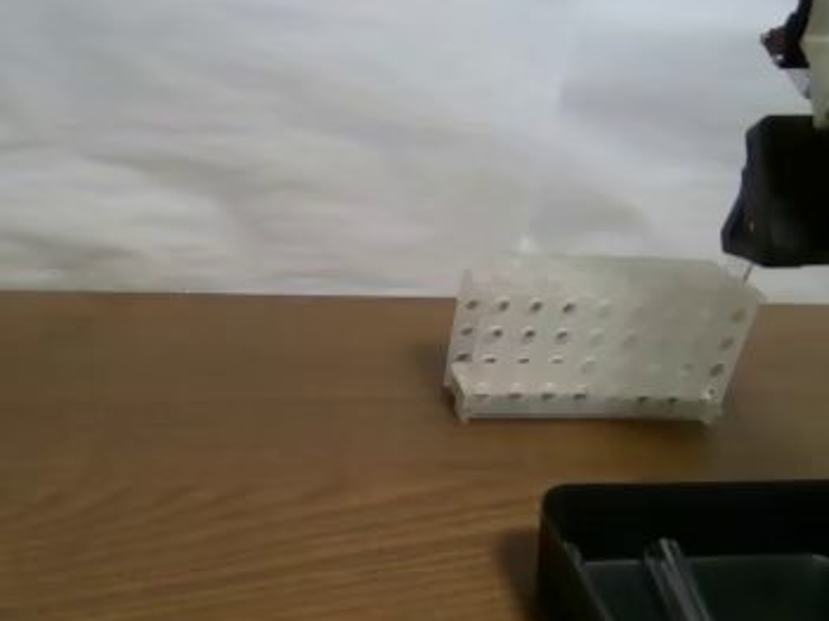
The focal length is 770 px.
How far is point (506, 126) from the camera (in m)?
0.596
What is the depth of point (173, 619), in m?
0.327
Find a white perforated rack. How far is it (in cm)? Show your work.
Pixel: (601, 336)
Opposite edges: (452, 337), (745, 339)
Apparent size = √((745 - 452)² + (339 - 337)²) = 293 px
Real size ≈ 19.6 cm
Depth = focal length × real size / apparent size = 770 × 19.6 / 293 = 51.5 cm
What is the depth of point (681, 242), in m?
0.670
